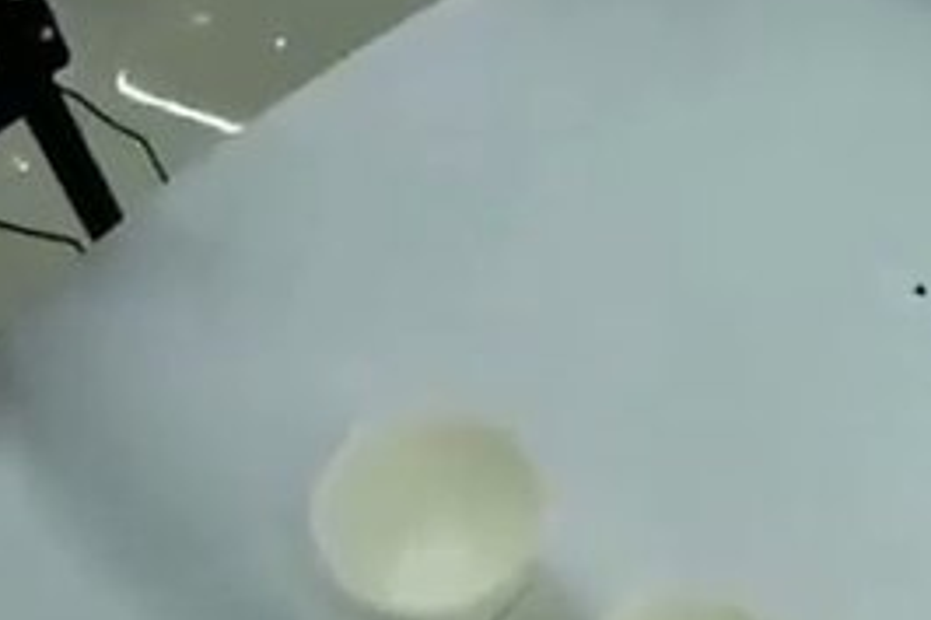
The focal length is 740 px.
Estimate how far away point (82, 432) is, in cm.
37.4
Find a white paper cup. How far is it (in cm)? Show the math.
Location: (428, 506)
Opposite edges: (313, 532), (537, 532)
Apparent size = 537 - 313 = 224 px
Physical size ≈ 6.8 cm
Depth = focal length · physical size / apparent size = 740 · 6.8 / 224 = 22.5 cm
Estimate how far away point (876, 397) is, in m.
0.298
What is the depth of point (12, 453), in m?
0.374
